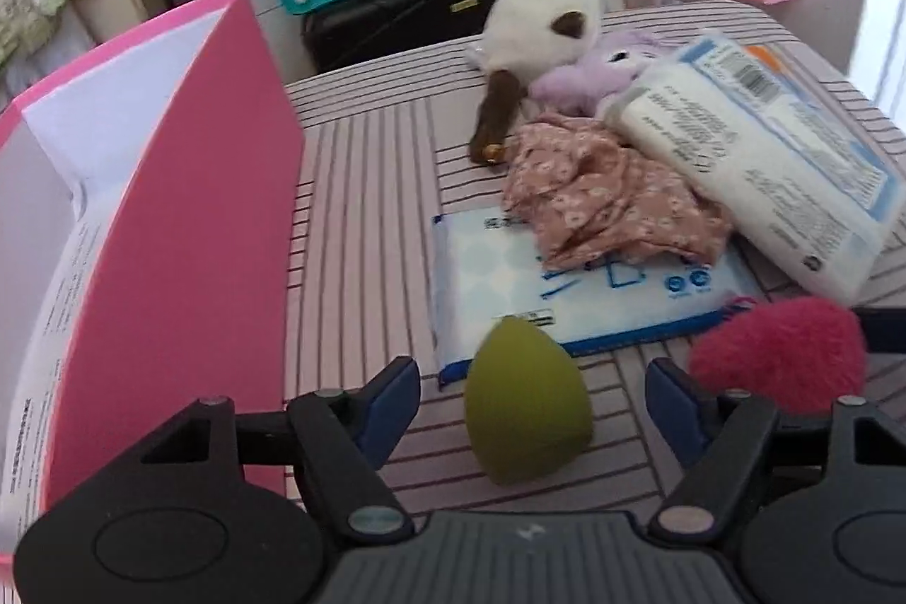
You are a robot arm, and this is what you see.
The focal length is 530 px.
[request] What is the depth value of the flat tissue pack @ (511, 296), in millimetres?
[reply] About 201 millimetres.
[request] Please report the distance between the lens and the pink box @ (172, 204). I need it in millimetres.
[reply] 139 millimetres, roughly.
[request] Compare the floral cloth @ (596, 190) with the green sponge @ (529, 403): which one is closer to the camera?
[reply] The nearer one is the green sponge.
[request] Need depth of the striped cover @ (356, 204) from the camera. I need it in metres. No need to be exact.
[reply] Depth: 0.27 metres.
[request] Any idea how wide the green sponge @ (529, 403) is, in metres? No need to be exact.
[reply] Around 0.04 metres across.
